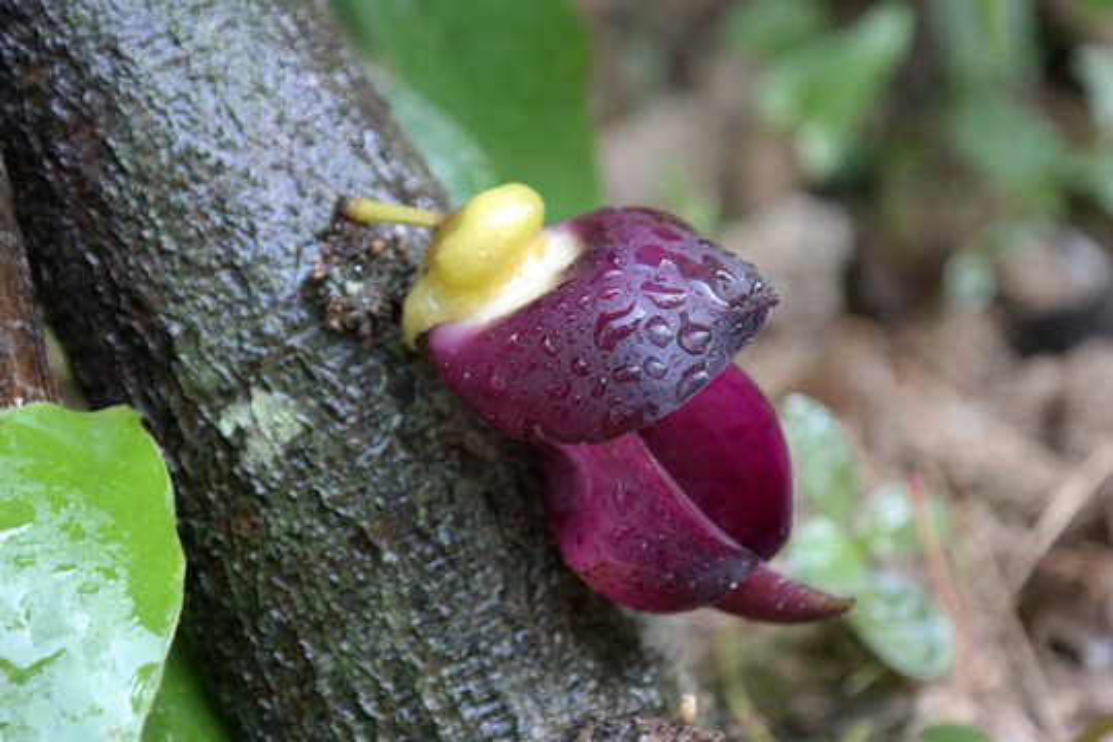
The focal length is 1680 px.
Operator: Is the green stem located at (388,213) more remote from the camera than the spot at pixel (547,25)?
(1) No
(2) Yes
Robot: 1
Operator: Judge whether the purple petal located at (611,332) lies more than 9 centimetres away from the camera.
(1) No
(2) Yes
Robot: 2
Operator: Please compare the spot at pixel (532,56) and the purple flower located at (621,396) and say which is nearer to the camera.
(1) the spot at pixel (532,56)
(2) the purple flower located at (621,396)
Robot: 2
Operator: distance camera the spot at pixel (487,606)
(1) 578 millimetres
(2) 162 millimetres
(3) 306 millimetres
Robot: 2
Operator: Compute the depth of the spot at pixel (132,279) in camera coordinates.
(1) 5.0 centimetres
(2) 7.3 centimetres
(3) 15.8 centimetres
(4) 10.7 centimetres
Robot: 3
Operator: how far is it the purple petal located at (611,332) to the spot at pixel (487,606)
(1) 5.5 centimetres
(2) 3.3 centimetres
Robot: 2
